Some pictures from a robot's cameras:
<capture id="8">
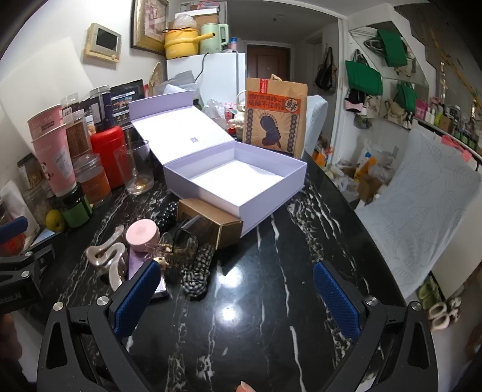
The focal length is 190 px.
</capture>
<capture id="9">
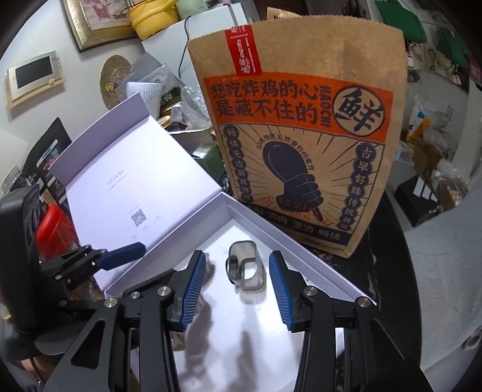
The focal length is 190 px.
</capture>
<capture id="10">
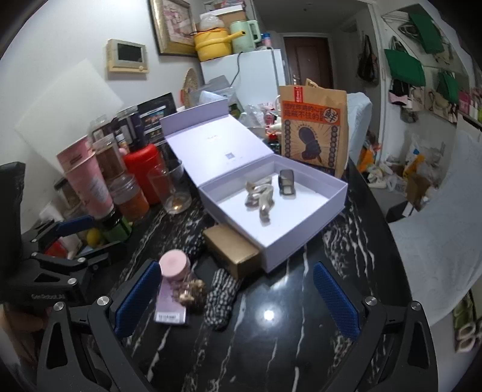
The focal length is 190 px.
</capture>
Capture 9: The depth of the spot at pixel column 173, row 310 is 0.067 meters.
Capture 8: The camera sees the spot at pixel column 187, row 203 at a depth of 0.274 meters.
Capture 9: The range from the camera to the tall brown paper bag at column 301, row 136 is 0.123 meters.
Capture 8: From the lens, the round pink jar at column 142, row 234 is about 0.233 meters away.
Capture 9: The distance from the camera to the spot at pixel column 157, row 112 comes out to 0.407 meters.
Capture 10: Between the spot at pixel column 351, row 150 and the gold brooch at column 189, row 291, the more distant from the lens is the spot at pixel column 351, row 150.
